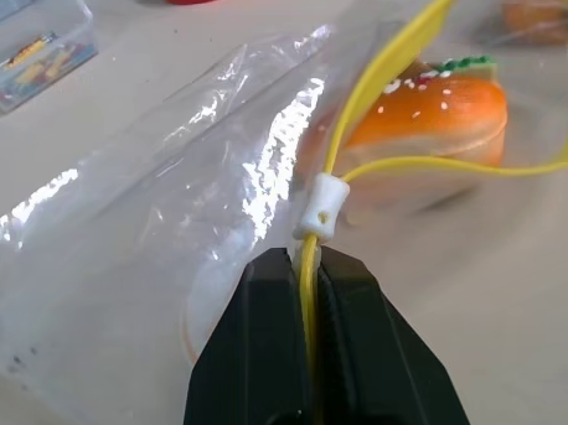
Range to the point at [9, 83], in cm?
It's 34.3 cm away.
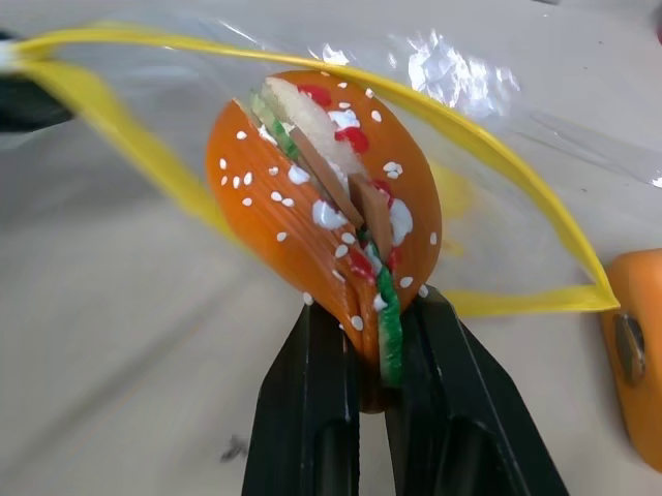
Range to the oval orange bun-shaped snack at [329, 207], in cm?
It's 6.8 cm away.
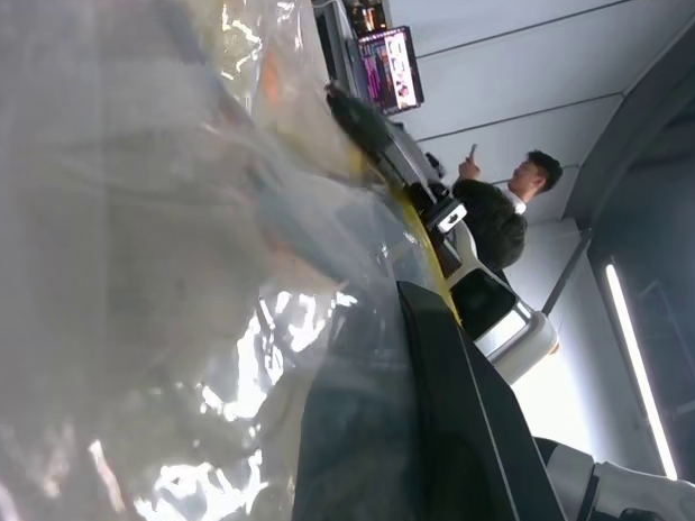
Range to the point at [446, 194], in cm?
It's 18.4 cm away.
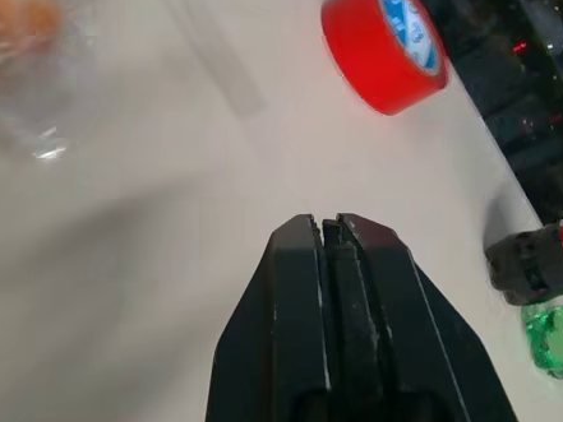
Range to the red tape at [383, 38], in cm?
It's 34.8 cm away.
